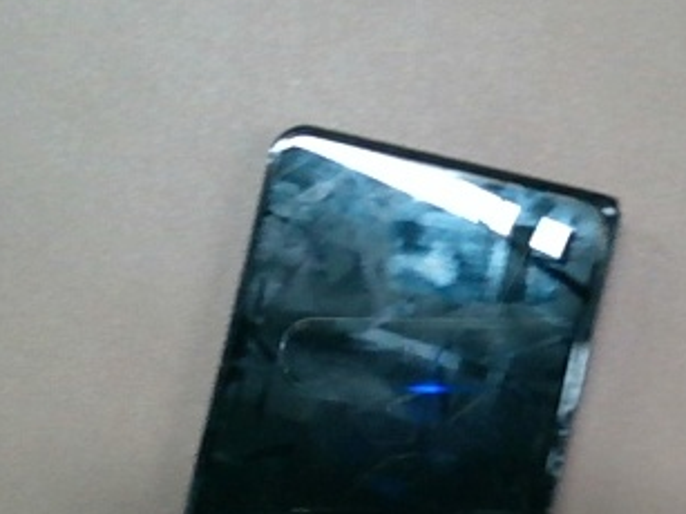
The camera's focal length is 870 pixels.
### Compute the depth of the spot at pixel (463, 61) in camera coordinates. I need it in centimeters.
About 18.6 centimeters.

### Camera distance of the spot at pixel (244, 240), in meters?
Approximately 0.188 meters.

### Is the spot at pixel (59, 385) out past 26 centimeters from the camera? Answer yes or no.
No.

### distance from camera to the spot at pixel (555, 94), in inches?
7.2 inches.

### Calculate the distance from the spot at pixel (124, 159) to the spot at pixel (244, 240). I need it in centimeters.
Roughly 3.1 centimeters.

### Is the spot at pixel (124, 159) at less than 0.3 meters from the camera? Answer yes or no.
Yes.

